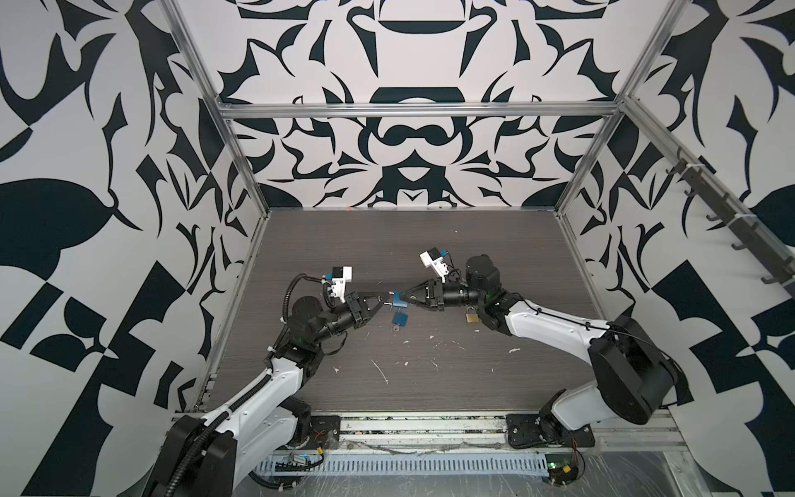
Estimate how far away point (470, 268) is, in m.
0.657
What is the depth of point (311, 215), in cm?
123.6
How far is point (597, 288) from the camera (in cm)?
107.8
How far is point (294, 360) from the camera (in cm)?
60.4
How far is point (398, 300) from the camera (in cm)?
73.7
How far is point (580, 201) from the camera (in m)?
1.181
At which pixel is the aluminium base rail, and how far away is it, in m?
(359, 433), 0.766 m
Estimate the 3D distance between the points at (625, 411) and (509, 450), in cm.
37.1
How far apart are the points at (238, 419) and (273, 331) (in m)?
0.203
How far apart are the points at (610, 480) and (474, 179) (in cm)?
93.3
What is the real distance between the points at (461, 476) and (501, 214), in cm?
89.0
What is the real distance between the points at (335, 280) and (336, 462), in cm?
41.5
